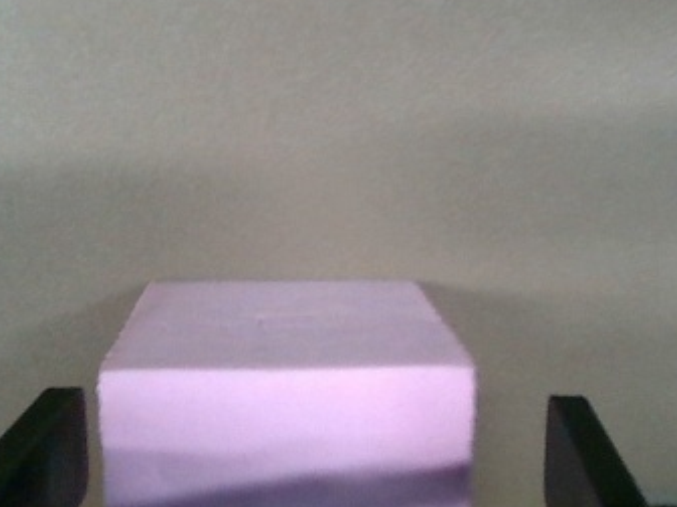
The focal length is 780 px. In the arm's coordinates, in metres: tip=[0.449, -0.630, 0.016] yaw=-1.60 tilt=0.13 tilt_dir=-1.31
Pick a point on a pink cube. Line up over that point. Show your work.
Pink cube: pixel (291, 403)
Going straight down, the gripper lands at: (318, 434)
Gap right in the picture ≈ -0.007 m
Gap up in the picture ≈ 0.022 m
Picture right, in the arm's axes = (cos(yaw), sin(yaw)) = (cos(-1.60), sin(-1.60)) = (-0.029, -1.000)
Picture up, in the arm's axes = (-sin(yaw), cos(yaw)) = (1.000, -0.029)
Move = gap right · picture right + gap up · picture up = -0.007 · (-0.029, -1.000) + 0.022 · (1.000, -0.029) = (0.022, 0.006) m
Goal = tip + move = (0.449, -0.630) + (0.022, 0.006) = (0.471, -0.624) m
Length of the move = √(0.022² + 0.006²) = 0.023 m
Lined up to begin with (within 0.02 m)? 0.023 ≥ 0.02, so no
